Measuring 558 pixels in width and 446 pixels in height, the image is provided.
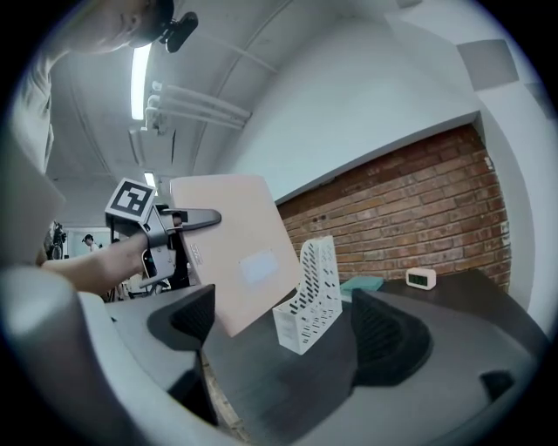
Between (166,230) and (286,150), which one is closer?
(166,230)

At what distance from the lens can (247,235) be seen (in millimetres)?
284

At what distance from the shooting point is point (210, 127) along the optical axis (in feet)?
6.149

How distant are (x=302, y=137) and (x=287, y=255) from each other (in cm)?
89.5

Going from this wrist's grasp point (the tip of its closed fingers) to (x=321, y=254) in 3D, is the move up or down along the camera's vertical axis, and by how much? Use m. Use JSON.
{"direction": "down", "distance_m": 0.057}

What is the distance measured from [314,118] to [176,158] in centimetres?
317.3

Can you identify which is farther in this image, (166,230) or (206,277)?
(206,277)

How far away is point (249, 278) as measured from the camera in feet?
0.829

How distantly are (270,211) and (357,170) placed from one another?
0.671m

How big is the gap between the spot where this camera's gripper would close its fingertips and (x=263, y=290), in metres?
0.184

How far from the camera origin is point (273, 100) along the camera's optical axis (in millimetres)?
1152

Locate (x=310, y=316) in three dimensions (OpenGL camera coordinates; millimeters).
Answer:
(86, -268, -319)

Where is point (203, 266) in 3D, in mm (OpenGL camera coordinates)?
(-133, -77, -204)

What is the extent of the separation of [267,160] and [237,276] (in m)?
1.178

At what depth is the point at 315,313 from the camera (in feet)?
1.094

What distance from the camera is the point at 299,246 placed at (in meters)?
1.056

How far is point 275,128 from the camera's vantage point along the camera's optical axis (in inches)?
43.42

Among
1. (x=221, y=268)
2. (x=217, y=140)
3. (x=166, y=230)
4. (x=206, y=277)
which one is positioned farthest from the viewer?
(x=217, y=140)

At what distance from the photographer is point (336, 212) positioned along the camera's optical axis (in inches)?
32.47

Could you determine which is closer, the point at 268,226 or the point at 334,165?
the point at 268,226

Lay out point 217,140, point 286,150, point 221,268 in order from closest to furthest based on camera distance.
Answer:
point 221,268, point 286,150, point 217,140

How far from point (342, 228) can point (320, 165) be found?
1.392 feet

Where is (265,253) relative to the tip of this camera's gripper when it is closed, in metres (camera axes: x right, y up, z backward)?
(-0.027, -0.022, -0.193)

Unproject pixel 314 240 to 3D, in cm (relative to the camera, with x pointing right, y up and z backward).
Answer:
(13.9, -7.9, -52.7)

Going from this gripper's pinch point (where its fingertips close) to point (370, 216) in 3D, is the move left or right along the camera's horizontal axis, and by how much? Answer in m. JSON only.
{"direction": "right", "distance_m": 0.516}

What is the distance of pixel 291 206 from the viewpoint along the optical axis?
1.126 metres

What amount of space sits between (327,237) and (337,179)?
0.531 m
